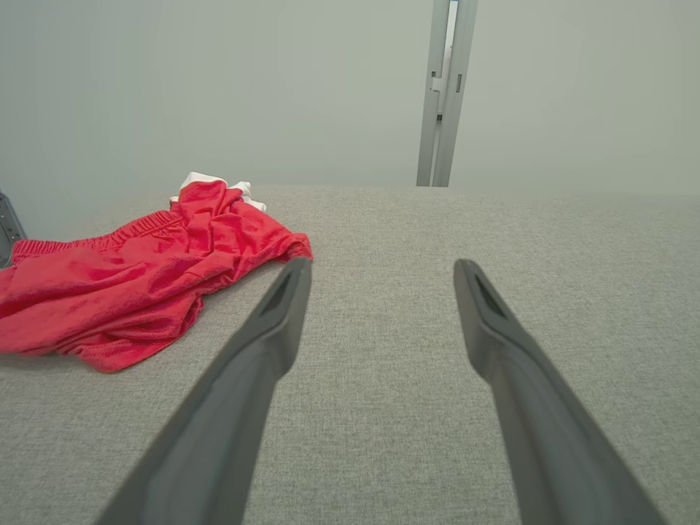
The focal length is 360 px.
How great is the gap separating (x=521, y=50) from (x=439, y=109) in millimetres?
196

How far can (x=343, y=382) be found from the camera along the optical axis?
0.23 meters

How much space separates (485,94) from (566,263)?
1.790 ft

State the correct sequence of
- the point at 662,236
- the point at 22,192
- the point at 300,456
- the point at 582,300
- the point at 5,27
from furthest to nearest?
the point at 22,192
the point at 5,27
the point at 662,236
the point at 582,300
the point at 300,456

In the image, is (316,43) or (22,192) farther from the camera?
(22,192)

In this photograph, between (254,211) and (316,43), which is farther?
(316,43)

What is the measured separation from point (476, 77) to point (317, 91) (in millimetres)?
335

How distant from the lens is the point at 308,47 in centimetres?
69.5

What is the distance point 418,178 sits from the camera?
0.84 meters

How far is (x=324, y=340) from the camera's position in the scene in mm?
260

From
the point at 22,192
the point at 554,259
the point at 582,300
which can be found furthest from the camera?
the point at 22,192

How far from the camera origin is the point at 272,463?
0.650ft

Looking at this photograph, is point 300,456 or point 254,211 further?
point 254,211

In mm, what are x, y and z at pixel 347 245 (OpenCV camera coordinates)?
(-2, -18, 360)

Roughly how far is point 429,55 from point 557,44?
0.26m

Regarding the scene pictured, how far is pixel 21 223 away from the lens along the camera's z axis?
0.91 meters

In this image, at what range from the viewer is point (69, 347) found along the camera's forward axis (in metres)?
0.24

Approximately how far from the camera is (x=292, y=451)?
0.20 meters

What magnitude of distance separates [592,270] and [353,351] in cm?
24.5

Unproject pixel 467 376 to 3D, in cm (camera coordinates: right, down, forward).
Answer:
(7.8, 7.6, 23.5)

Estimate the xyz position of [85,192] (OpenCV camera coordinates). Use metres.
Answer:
(-0.633, -0.169, 0.864)

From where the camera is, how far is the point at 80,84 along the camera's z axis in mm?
733

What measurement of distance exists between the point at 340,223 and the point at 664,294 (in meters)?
0.32
